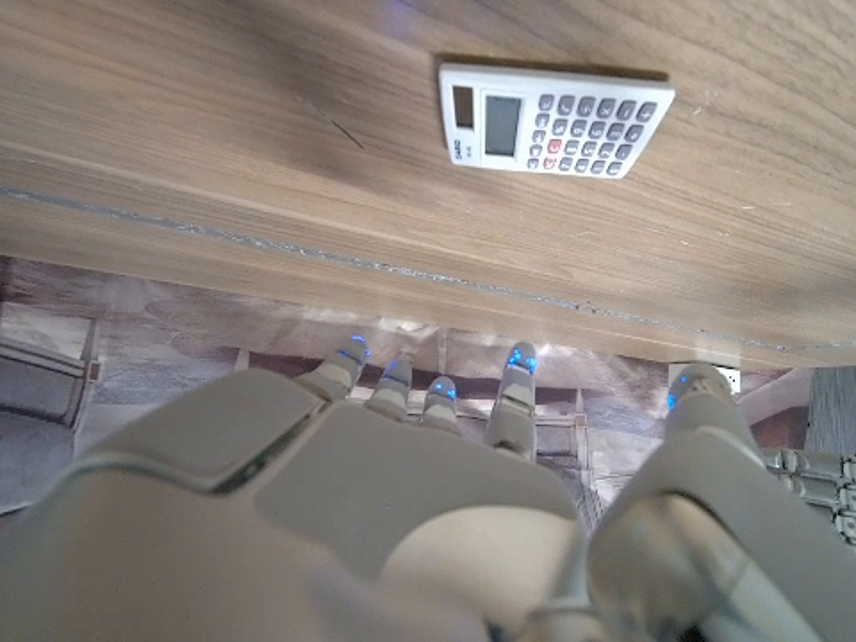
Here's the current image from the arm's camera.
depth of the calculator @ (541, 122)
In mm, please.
Roughly 159 mm

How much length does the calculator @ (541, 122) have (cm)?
Roughly 8.4 cm

